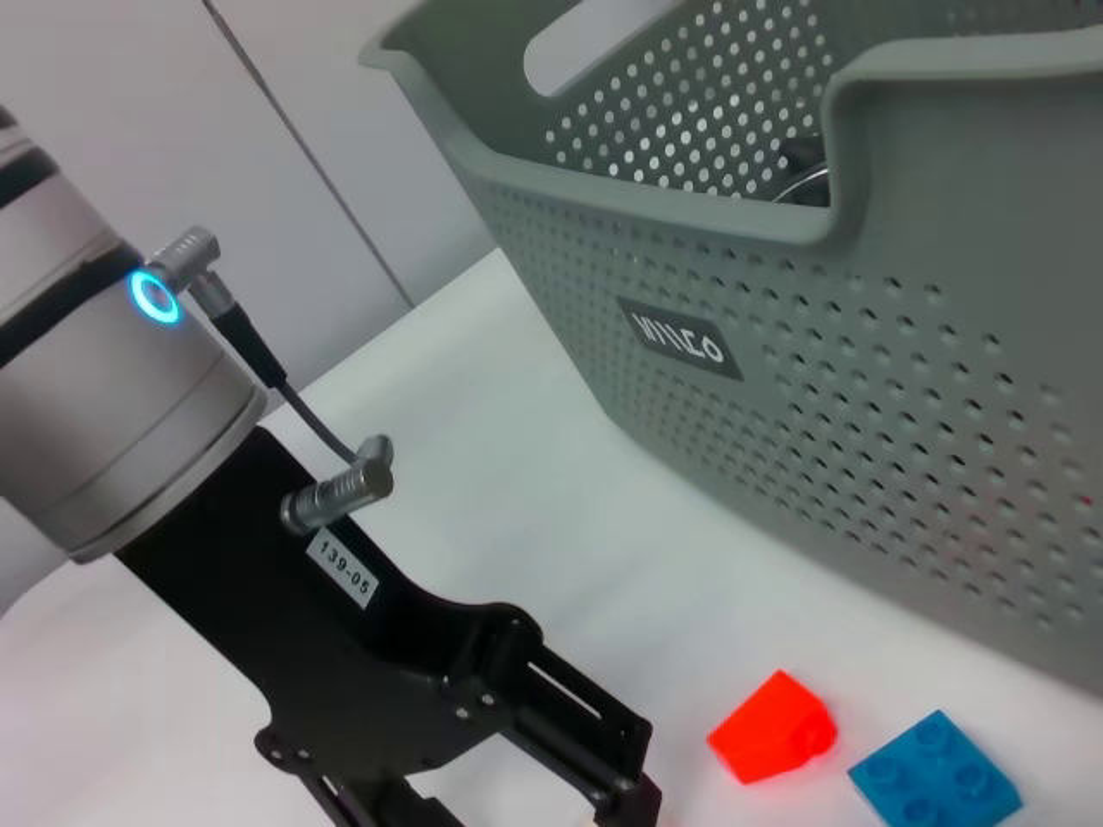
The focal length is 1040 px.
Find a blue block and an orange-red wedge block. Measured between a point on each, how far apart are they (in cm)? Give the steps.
Blue block: pixel (929, 784), depth ~ 27.0 cm
Orange-red wedge block: pixel (772, 726), depth ~ 29.7 cm
Difference across the image ~ 3.5 cm
Depth difference = 29.7 - 27.0 = 2.7 cm
Distance = sqrt(difference across the image**2 + depth difference**2) = sqrt(3.5**2 + 2.7**2) = 4.4 cm
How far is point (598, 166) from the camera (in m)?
0.462
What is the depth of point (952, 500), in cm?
25.0
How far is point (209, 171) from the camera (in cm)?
63.8
